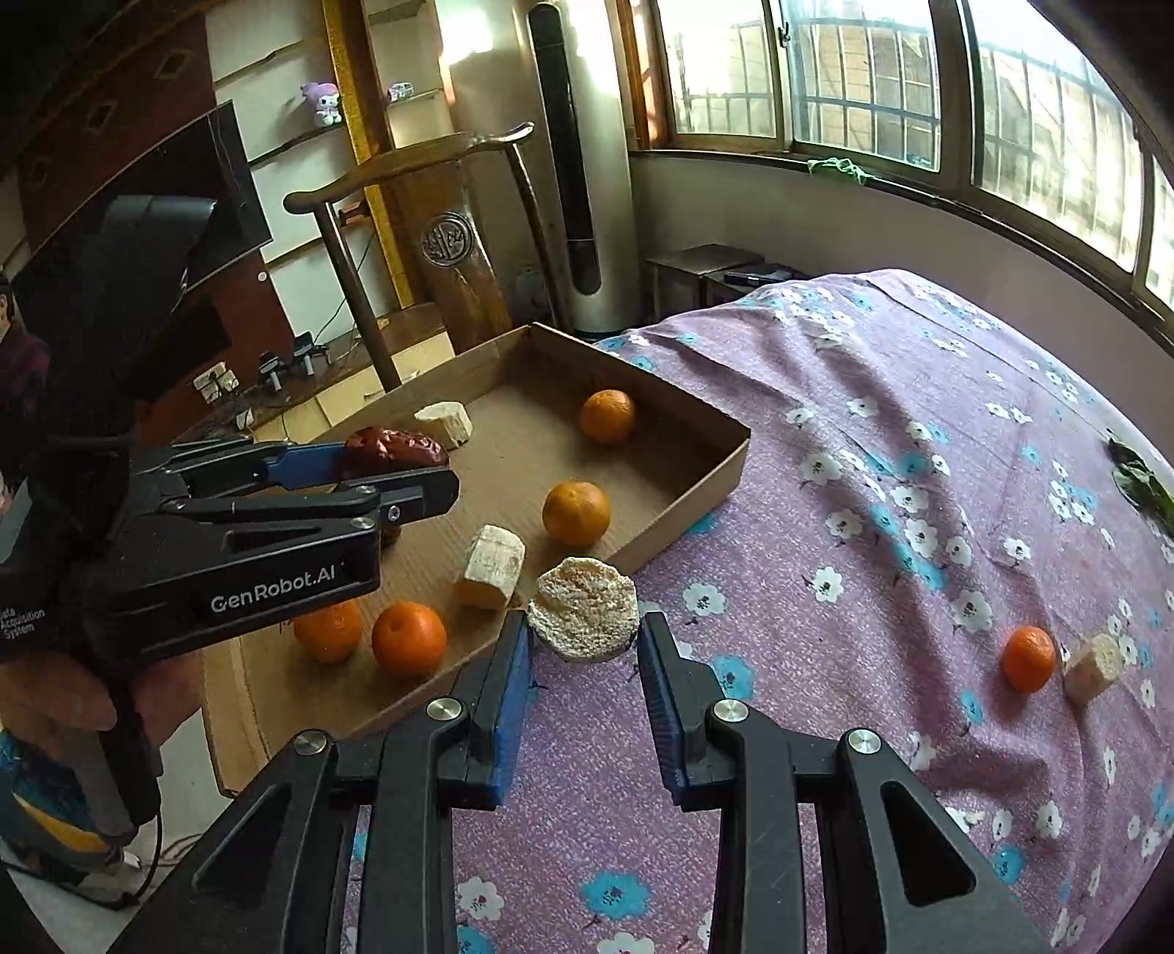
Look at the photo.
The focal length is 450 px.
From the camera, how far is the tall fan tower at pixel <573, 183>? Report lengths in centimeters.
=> 146.7 cm
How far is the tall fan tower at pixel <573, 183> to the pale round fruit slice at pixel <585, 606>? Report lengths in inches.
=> 74.3 in
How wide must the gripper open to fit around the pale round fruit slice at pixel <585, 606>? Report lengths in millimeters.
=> 29 mm
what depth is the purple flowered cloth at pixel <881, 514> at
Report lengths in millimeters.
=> 212 mm
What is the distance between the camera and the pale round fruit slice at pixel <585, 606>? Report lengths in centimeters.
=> 11.6 cm
